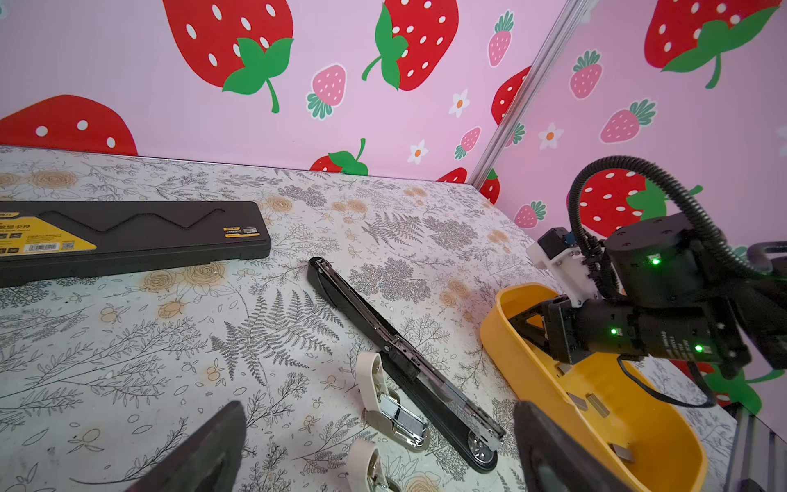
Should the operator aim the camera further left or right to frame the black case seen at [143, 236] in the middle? left
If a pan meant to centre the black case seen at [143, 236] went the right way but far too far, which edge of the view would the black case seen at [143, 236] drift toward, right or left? right
